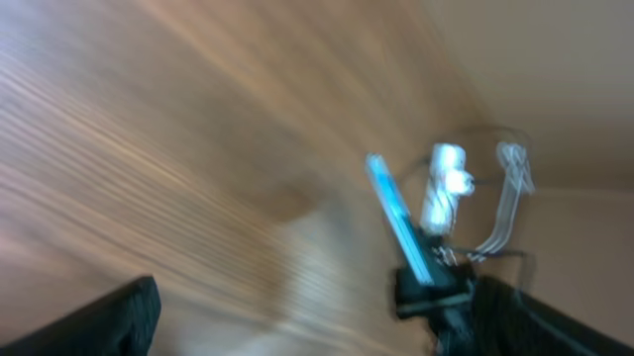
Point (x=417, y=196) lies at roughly 0.66 meters from the camera.
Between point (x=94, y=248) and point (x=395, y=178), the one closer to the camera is point (x=94, y=248).
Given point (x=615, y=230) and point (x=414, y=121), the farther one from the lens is point (x=615, y=230).
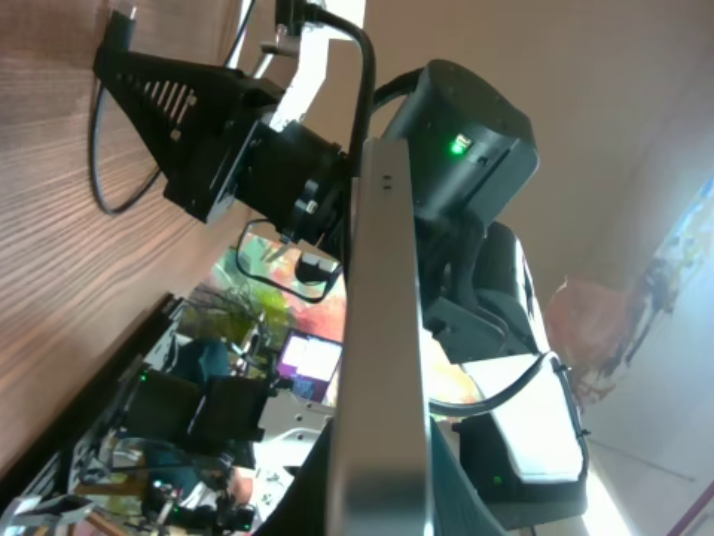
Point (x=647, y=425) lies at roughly 2.67 meters from the camera.
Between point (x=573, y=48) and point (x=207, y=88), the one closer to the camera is point (x=207, y=88).
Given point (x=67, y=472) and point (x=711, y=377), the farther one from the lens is point (x=711, y=377).
